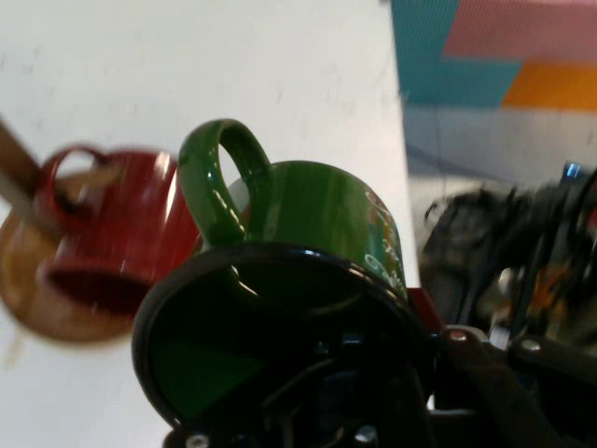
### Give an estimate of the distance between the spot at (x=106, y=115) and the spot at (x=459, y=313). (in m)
0.606

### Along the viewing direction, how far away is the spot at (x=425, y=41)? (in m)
1.012

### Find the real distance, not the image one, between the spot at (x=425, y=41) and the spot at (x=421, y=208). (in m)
0.317

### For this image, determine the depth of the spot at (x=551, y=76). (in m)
1.103

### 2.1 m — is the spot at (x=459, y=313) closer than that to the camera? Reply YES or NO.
YES

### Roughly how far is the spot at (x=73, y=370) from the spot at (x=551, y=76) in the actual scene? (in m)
1.025

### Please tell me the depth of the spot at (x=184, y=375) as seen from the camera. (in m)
0.179

